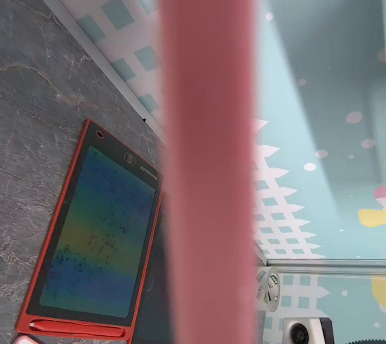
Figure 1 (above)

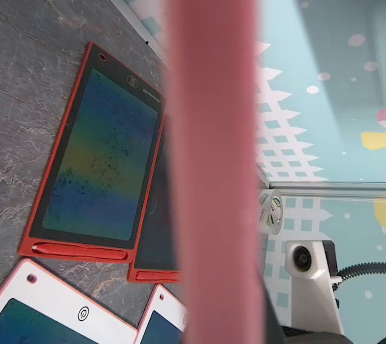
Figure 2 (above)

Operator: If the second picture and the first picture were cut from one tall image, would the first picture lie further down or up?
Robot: up
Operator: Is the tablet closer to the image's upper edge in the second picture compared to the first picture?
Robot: yes
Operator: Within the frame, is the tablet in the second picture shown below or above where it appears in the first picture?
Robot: above
